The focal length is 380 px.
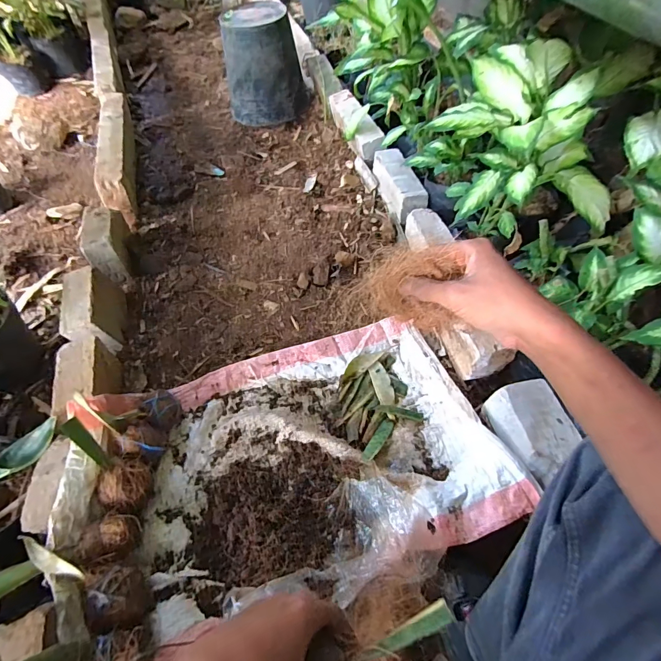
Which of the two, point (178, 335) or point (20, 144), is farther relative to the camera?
point (20, 144)

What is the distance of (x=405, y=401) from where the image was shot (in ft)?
2.768

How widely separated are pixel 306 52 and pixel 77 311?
1.422 metres

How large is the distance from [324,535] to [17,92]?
2.376 metres

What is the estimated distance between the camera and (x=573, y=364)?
0.909 feet

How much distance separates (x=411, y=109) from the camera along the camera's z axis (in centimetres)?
107.8

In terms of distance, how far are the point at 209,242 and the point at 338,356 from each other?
0.579 m

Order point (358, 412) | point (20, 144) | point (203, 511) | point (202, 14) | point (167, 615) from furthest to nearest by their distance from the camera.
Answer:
1. point (202, 14)
2. point (20, 144)
3. point (358, 412)
4. point (203, 511)
5. point (167, 615)

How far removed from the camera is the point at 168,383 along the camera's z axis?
0.873 m

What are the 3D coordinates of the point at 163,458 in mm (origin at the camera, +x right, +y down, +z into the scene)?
(-333, 256, 759)

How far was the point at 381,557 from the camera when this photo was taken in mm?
598

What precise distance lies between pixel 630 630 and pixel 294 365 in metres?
0.692

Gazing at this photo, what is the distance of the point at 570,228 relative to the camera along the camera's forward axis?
979 mm

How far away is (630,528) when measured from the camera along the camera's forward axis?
304 mm

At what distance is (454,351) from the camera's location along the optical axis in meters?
0.851

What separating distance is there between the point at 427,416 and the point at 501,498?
8.28 inches

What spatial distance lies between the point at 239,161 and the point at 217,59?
0.889 metres

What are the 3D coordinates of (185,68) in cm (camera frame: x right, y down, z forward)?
(-70.2, -126.6, 184.1)

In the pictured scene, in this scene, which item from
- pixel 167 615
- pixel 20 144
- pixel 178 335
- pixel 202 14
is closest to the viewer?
pixel 167 615

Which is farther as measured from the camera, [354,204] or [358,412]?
[354,204]

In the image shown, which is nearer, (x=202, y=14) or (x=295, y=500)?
(x=295, y=500)

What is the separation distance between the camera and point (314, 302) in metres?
1.020

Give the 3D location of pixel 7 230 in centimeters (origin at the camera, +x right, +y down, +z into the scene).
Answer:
(-103.3, -32.0, 121.9)
